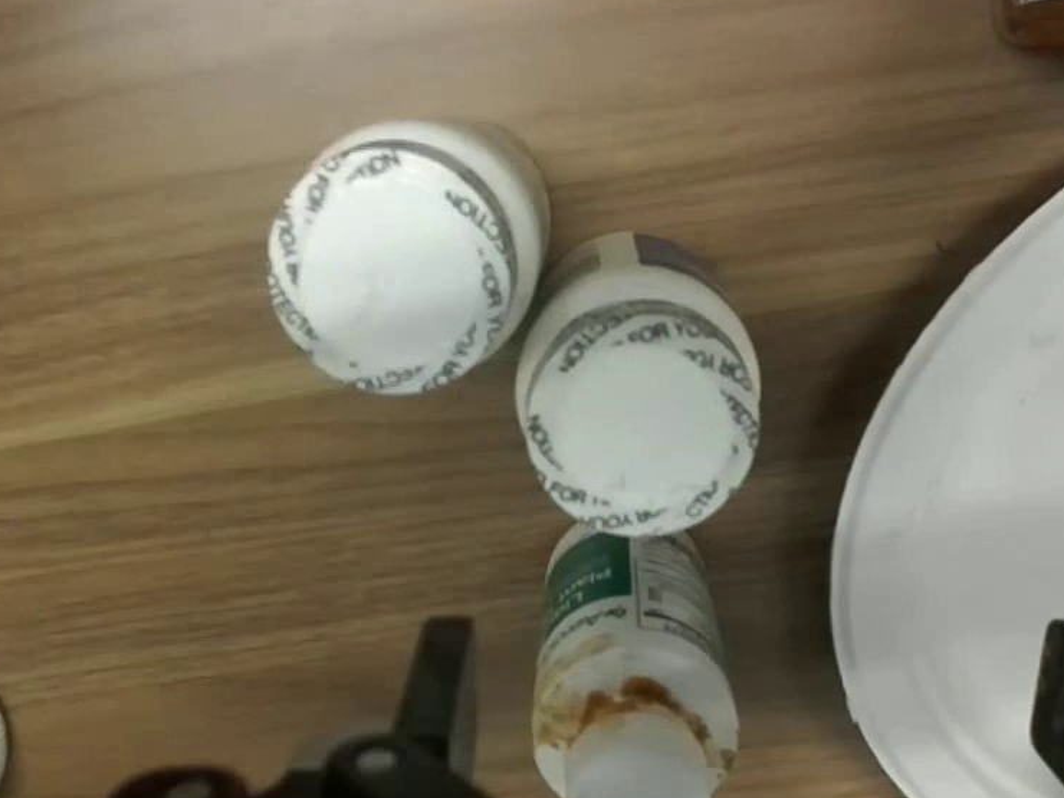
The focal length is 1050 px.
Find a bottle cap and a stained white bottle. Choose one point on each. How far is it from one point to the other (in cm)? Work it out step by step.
Bottle cap: pixel (636, 774), depth ≈ 18.8 cm
Stained white bottle: pixel (630, 702), depth ≈ 20.0 cm
Gap across the image ≈ 1.1 cm
Depth gap = 20.0 - 18.8 = 1.2 cm
Total distance = √(gap across the image² + depth gap²) = √(1.1² + 1.2²) = 1.6 cm
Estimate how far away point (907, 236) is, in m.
0.24
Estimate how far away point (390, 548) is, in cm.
27.8
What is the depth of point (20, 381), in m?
0.26
